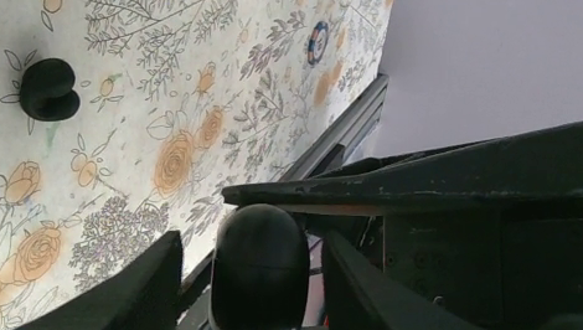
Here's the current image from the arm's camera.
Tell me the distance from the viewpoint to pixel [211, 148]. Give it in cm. approx. 36.0 centimeters
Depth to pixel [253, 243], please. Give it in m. approx. 0.141 meters
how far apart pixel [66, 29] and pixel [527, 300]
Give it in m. approx. 0.194 meters
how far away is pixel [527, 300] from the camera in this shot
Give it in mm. approx. 172 millimeters
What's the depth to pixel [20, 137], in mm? approx. 203 millimeters
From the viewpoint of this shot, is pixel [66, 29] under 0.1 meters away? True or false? false
